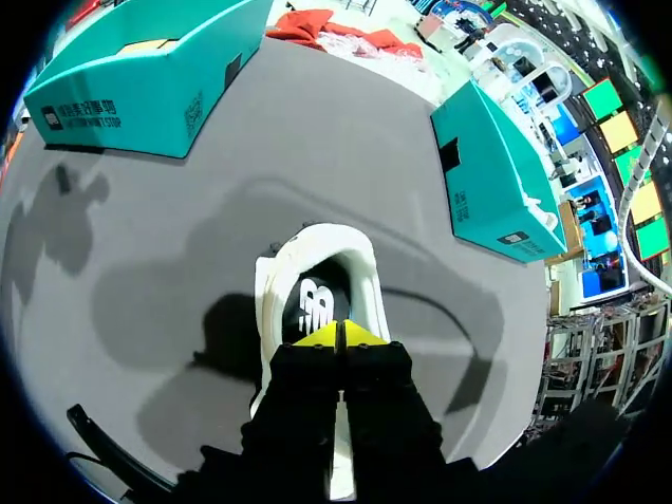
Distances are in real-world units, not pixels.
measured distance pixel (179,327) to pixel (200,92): 0.24 m.
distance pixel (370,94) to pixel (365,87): 0.02 m.
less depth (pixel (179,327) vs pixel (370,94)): Pixel (179,327).
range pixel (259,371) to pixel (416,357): 0.20 m.
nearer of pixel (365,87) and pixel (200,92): Pixel (200,92).
